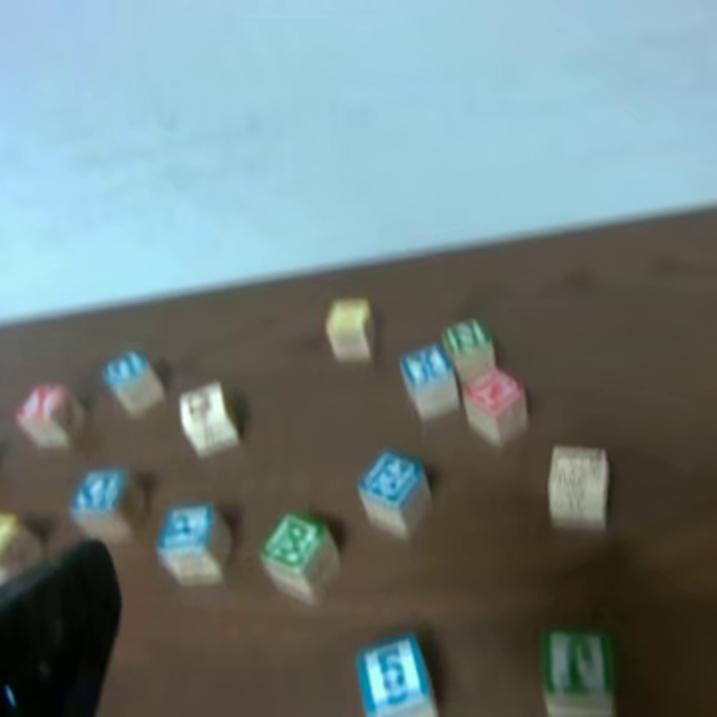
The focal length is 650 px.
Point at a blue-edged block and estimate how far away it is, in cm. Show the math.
Position in the image: (393, 477)
Edge pixels: (381, 503), (404, 457)
Size in pixels = √((404 - 381)² + (503 - 457)²) = 51 px
Physical size ≈ 3.1 cm
Depth = focal length × physical size / size in pixels = 650 × 3.1 / 51 = 39.5 cm
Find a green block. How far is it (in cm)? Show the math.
Position in the image: (576, 650)
Edge pixels: (544, 664), (612, 664)
Size in pixels = 612 - 544 = 68 px
Physical size ≈ 3.0 cm
Depth = focal length × physical size / size in pixels = 650 × 3.0 / 68 = 28.7 cm
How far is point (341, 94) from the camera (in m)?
0.51
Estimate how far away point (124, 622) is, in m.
0.38
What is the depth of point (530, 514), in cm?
38.6
